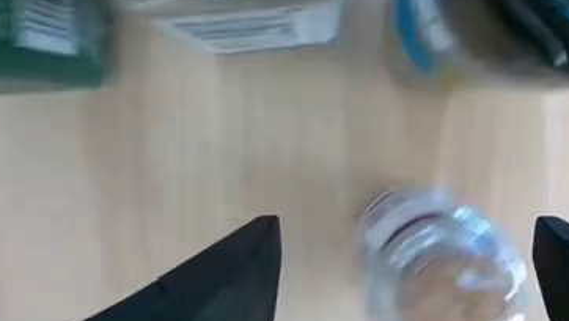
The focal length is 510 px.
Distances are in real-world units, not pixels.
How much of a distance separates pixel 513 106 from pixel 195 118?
11.1 cm

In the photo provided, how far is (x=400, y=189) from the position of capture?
0.167 metres

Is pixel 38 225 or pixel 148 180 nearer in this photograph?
pixel 148 180

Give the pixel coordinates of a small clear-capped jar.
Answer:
[439, 277]

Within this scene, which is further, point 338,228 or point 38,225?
point 38,225

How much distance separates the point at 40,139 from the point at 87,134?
16 millimetres

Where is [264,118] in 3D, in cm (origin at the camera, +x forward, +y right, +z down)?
(16.9, -0.6, -1.4)

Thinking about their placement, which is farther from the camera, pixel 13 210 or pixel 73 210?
pixel 13 210

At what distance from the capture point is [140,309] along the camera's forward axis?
2.75 inches

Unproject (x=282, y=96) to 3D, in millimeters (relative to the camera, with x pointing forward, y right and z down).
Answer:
(169, 0, -21)

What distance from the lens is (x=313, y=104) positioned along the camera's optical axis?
170 mm

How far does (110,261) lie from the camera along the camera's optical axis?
0.590 feet

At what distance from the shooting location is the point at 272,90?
6.63 inches

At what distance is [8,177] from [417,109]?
0.552 feet

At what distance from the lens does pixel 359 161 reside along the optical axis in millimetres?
173

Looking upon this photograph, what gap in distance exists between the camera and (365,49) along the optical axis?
0.548ft

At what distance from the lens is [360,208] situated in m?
0.174

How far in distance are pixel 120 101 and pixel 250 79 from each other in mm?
42
